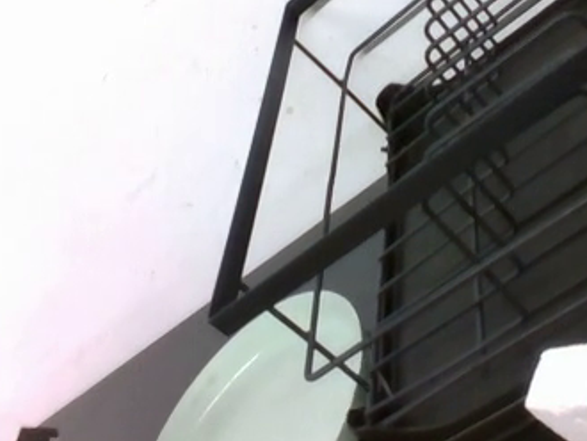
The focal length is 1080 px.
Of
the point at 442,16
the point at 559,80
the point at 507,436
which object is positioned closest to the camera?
the point at 559,80

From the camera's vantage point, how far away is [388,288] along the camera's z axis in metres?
0.570

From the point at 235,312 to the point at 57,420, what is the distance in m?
0.500

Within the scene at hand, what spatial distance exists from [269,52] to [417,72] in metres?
0.098

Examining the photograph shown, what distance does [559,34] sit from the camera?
59.4cm

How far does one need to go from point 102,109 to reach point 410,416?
354 mm

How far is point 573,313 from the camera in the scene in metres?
0.447

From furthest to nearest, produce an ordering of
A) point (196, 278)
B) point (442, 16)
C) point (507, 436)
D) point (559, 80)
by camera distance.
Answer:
point (196, 278) > point (442, 16) > point (507, 436) > point (559, 80)

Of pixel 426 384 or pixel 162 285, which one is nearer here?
pixel 426 384

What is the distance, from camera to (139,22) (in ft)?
2.307

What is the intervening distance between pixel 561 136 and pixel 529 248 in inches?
2.82

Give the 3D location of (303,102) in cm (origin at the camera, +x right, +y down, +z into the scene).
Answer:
(0.7, -8.1, 73.6)

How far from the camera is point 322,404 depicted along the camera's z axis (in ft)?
1.863

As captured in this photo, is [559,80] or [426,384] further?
[426,384]

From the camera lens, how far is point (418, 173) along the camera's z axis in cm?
38.7

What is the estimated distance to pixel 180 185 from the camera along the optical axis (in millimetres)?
780

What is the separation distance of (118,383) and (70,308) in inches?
2.71

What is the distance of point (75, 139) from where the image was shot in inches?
29.95

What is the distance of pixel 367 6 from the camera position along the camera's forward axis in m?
0.689

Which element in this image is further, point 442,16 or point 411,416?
point 442,16

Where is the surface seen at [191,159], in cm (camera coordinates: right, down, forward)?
(-7.2, -4.3, 76.5)

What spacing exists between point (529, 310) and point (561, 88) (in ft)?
0.449

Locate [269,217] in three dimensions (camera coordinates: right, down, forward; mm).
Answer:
(-18, -2, 794)
